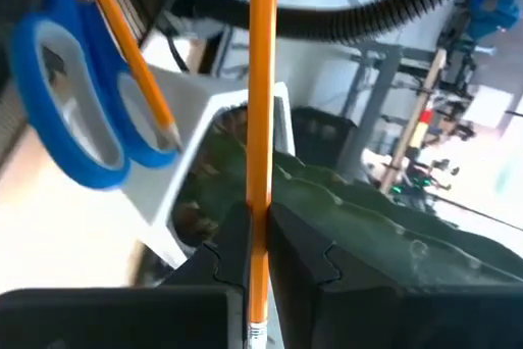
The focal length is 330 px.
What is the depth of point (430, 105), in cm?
245.8
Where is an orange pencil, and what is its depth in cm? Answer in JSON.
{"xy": [124, 34], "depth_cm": 14.6}
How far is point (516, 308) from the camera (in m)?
0.036
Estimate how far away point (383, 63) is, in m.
2.657
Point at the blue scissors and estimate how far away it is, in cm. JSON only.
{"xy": [67, 29], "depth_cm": 12.9}
